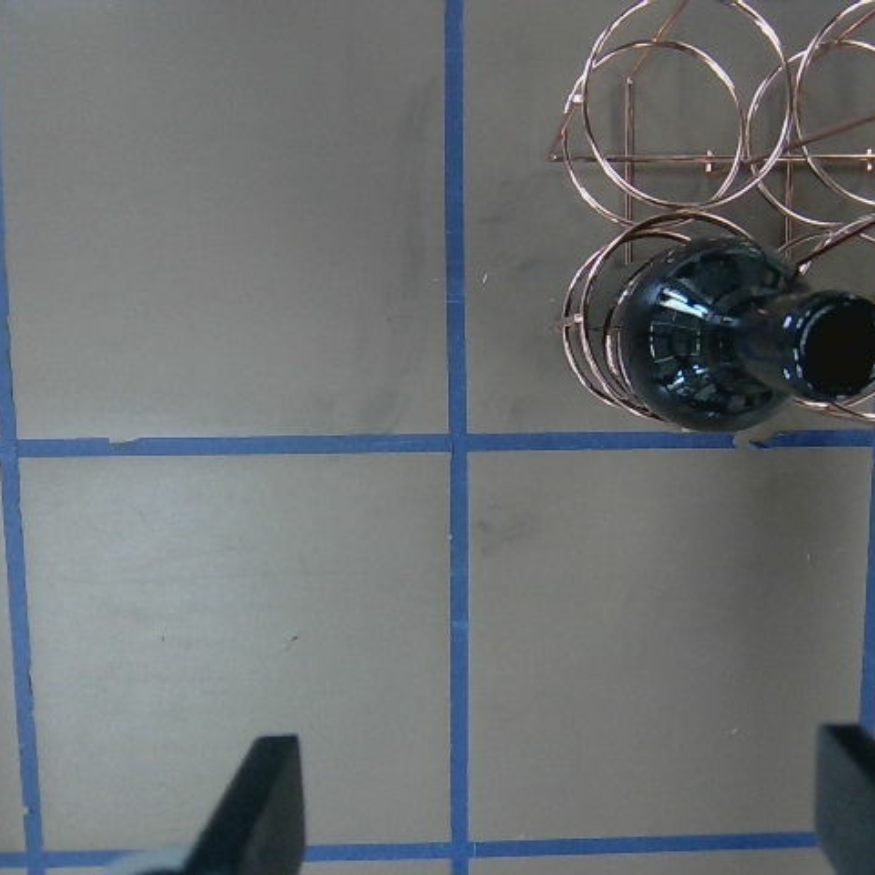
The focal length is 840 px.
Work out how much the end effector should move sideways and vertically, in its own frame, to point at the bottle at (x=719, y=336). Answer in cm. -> Right by 6.3 centimeters, then up by 8.1 centimeters
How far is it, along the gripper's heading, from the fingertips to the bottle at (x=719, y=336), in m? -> Roughly 0.126 meters
